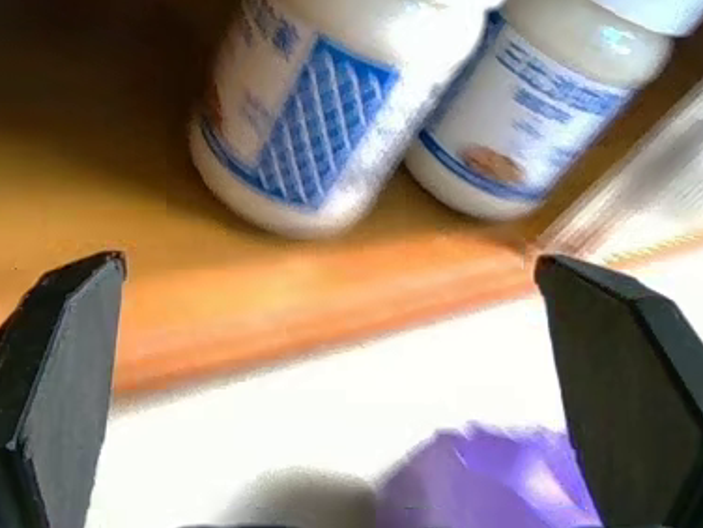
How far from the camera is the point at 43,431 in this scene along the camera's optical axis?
7.2 centimetres

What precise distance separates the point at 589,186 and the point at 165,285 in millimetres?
150

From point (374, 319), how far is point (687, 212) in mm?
129

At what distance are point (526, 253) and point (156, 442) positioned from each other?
13.2 centimetres

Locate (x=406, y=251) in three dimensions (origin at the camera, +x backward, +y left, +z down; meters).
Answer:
(-0.213, -0.015, -0.004)

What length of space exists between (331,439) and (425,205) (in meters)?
0.086

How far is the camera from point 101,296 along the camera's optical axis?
9.6 centimetres

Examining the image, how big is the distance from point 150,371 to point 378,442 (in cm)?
6.0

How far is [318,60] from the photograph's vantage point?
0.163 meters

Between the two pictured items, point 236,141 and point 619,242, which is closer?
point 236,141

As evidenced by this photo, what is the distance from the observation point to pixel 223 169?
0.621 ft

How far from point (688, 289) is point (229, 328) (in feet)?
0.695

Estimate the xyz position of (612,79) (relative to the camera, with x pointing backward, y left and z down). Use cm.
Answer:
(-20.5, -7.0, -5.0)

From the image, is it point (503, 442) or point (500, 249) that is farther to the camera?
point (500, 249)

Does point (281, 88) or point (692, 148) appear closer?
point (281, 88)

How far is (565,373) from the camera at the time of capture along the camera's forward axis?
4.29 inches

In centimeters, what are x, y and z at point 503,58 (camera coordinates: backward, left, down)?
(-20.8, -4.2, -5.7)

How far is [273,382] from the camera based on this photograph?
0.594 feet

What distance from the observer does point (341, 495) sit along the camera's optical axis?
0.556 ft

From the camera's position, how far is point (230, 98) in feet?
0.597

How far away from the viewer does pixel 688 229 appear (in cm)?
27.7
